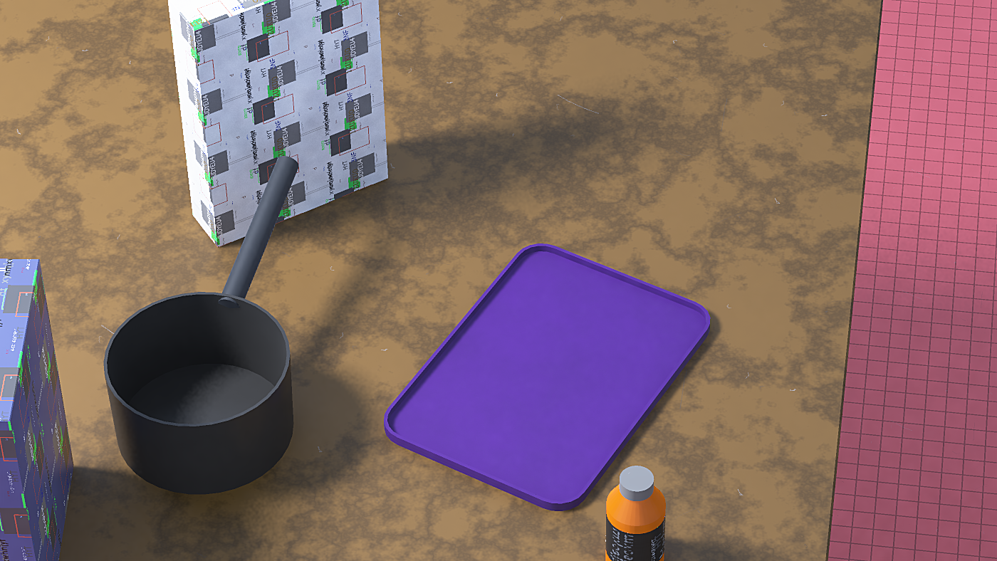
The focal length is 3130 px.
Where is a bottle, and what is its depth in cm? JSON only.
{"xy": [635, 518], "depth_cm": 273.2}
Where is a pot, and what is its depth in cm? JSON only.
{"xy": [206, 376], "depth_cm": 296.7}
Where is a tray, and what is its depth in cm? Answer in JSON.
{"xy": [547, 376], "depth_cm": 296.1}
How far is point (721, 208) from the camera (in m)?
3.125
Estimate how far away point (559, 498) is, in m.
2.852
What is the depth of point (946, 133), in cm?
455.6
